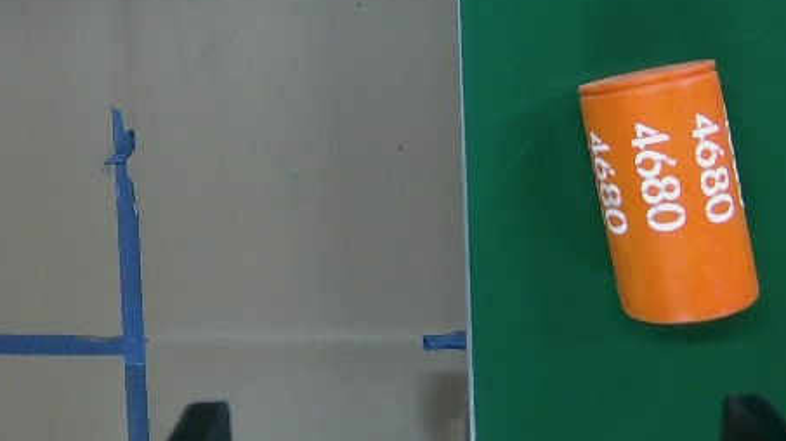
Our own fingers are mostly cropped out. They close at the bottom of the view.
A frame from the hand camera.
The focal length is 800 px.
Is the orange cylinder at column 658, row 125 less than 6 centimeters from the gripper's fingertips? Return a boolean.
False
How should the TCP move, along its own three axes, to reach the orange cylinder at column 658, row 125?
Right 6.8 centimeters, then up 4.9 centimeters, then forward 10.8 centimeters
